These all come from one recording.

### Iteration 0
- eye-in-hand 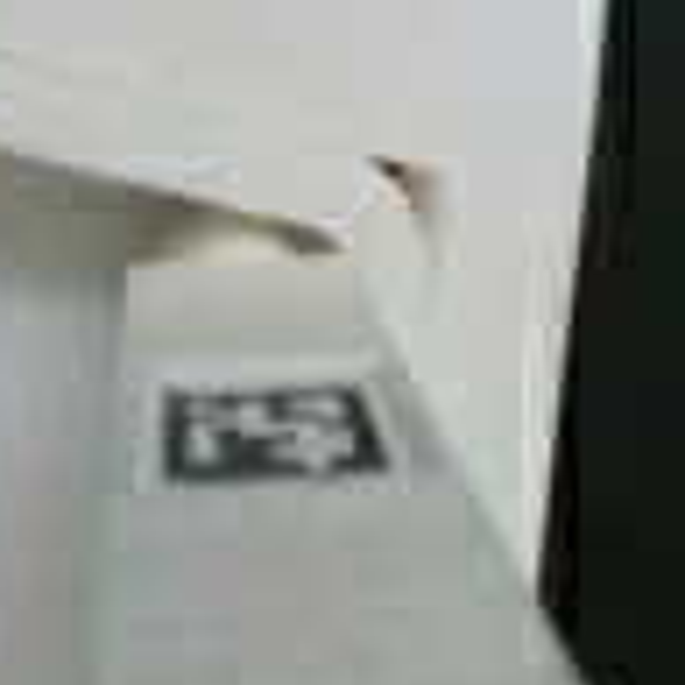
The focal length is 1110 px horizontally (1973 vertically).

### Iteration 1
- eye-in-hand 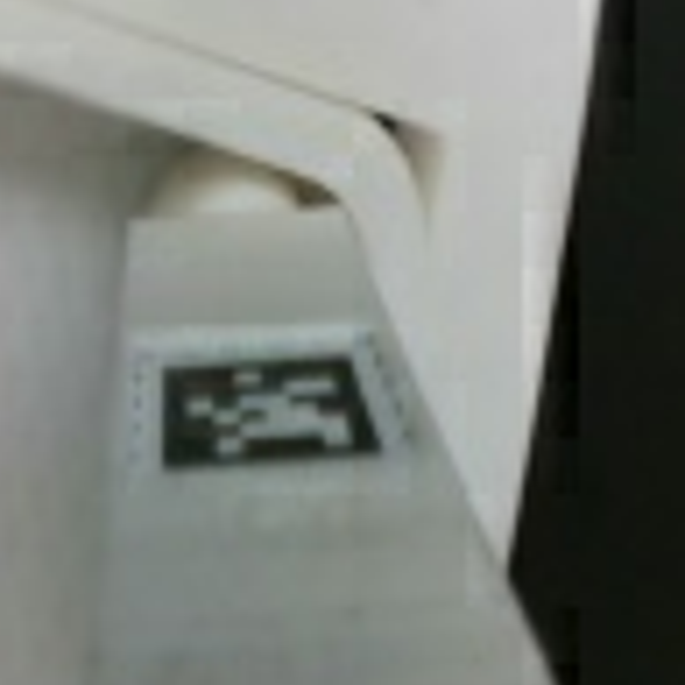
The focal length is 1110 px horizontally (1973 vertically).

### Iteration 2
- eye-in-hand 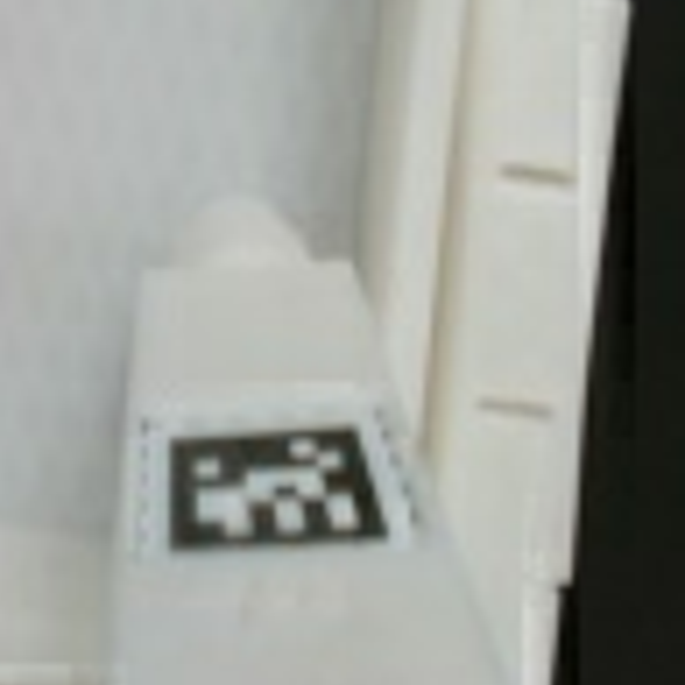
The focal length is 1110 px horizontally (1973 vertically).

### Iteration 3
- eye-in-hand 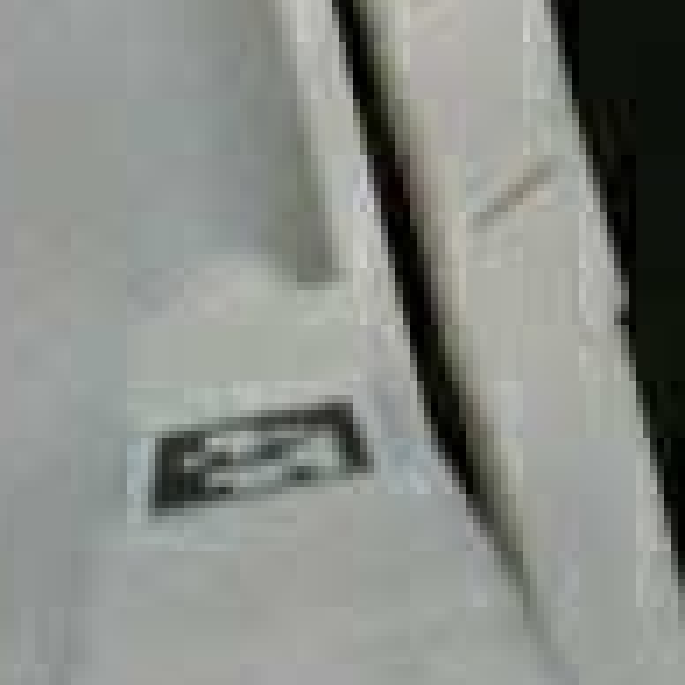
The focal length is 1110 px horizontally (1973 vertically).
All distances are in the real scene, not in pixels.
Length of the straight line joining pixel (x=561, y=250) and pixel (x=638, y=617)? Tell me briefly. The estimated distance from pixel (x=638, y=617) to pixel (x=561, y=250) is 3.4 centimetres.
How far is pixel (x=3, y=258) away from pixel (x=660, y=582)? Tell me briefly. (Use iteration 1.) Between pixel (x=3, y=258) and pixel (x=660, y=582), the distance is 12.7 centimetres.
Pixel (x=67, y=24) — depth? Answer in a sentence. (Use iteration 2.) From the look of it, pixel (x=67, y=24) is 17.5 centimetres from the camera.
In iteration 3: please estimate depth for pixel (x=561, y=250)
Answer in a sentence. From where the picture was taken, pixel (x=561, y=250) is about 16.2 centimetres away.
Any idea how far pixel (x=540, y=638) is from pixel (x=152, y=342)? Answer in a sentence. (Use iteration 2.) The vector from pixel (x=540, y=638) to pixel (x=152, y=342) has a length of 7.7 centimetres.
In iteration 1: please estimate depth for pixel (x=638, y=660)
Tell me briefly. Pixel (x=638, y=660) appears at a camera distance of 22.0 centimetres.
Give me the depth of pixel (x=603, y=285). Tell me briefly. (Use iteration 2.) Pixel (x=603, y=285) appears at a camera distance of 20.2 centimetres.
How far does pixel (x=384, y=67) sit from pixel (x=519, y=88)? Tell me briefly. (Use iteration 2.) Pixel (x=519, y=88) and pixel (x=384, y=67) sit about 2.3 centimetres from each other.
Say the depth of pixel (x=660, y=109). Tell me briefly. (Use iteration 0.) The camera depth at pixel (x=660, y=109) is 19.9 centimetres.
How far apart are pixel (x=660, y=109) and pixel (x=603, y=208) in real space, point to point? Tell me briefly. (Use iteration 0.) The estimated distance from pixel (x=603, y=208) to pixel (x=660, y=109) is 1.3 centimetres.
